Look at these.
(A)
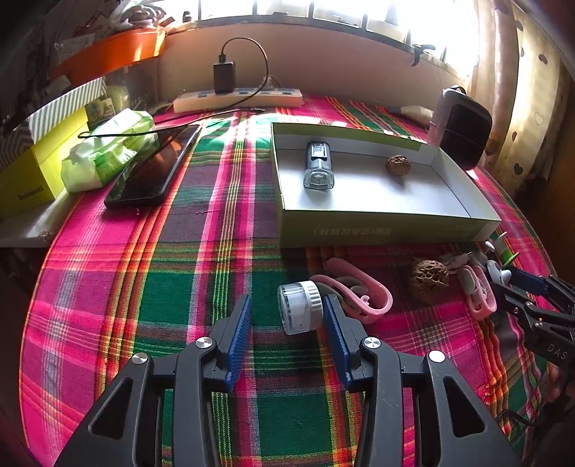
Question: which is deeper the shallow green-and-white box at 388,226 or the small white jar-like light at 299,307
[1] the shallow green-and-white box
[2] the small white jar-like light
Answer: 1

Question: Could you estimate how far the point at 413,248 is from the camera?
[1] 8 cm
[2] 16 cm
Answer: 2

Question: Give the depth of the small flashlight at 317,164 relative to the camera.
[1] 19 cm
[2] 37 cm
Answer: 1

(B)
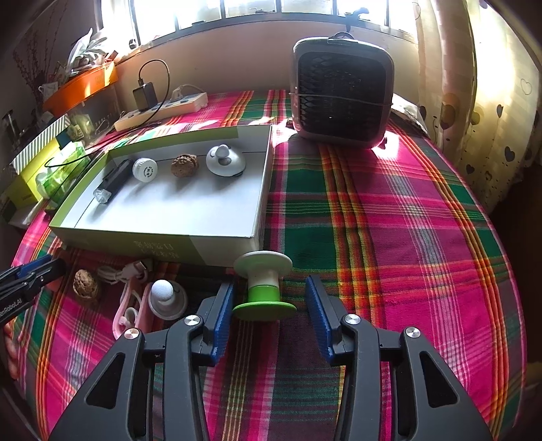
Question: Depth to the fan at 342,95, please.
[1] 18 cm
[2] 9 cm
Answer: 1

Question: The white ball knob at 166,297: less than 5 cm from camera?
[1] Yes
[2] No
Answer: 2

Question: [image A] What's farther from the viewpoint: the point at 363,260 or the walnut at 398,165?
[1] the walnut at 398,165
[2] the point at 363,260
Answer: 1

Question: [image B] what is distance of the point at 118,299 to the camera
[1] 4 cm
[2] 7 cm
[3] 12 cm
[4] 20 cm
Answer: 3

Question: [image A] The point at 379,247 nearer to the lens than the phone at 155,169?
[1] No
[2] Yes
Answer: 2

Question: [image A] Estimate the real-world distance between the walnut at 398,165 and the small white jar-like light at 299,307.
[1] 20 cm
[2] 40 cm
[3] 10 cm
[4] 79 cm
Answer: 1

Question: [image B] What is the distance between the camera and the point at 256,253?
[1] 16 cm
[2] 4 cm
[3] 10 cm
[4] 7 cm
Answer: 3

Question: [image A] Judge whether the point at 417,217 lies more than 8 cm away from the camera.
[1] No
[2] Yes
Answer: 2

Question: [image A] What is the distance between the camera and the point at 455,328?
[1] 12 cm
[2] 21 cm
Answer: 1

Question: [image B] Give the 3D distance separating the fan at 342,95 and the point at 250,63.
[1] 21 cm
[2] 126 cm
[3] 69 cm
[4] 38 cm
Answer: 4

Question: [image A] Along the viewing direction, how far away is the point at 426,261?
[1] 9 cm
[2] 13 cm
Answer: 2

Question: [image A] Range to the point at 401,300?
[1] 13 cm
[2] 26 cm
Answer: 1

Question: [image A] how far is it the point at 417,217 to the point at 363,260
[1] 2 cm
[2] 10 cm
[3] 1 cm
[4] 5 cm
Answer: 4

